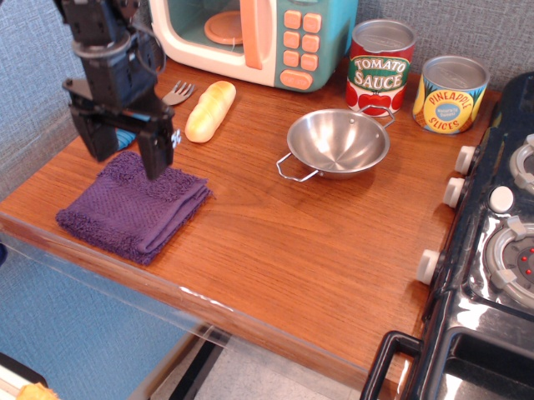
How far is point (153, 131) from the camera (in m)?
0.370
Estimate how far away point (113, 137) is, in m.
0.432
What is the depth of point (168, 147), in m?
0.406
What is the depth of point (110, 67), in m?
0.348
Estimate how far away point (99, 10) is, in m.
0.324
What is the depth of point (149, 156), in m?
0.385
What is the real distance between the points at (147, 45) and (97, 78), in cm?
4.5
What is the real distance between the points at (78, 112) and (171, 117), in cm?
7.4
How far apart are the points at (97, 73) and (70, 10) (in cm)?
4.6
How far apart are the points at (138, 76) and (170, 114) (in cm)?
4.2
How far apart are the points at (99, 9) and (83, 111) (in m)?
0.097
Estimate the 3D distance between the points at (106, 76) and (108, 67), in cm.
0.9
